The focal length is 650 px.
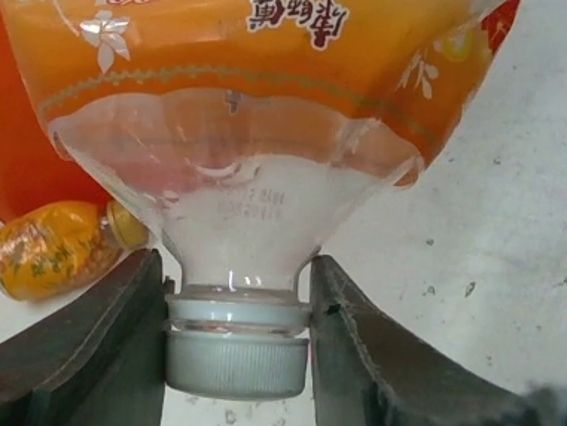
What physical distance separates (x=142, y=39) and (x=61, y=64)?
18mm

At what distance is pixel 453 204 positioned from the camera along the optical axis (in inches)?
17.30

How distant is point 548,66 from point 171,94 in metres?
0.437

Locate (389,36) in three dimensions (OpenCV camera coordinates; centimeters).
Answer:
(2.0, -3.3, 12.0)

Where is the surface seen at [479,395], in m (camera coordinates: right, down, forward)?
(0.022, 0.020, 0.072)

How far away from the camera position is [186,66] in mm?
117

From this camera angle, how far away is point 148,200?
127 mm

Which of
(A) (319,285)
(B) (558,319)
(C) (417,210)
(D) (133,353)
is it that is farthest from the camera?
(C) (417,210)

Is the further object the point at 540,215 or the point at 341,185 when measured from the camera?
the point at 540,215

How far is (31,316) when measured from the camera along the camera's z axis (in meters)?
0.515

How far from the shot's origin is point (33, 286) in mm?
495

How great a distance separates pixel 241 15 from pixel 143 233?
0.416m

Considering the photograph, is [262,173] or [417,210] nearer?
[262,173]

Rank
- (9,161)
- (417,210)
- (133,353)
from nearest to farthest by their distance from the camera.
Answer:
1. (133,353)
2. (417,210)
3. (9,161)

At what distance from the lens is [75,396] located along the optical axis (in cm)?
7.4

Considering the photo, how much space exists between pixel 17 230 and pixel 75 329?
1.433ft

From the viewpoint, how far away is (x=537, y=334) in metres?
0.365

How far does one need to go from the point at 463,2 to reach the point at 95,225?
41.3 centimetres

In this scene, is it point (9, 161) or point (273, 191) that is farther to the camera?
point (9, 161)

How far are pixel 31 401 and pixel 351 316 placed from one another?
0.052 m

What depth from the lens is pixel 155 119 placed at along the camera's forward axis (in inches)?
4.82

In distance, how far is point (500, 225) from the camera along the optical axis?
41.7 cm

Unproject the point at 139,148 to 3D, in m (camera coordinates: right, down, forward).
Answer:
(-0.028, -0.013, 0.125)
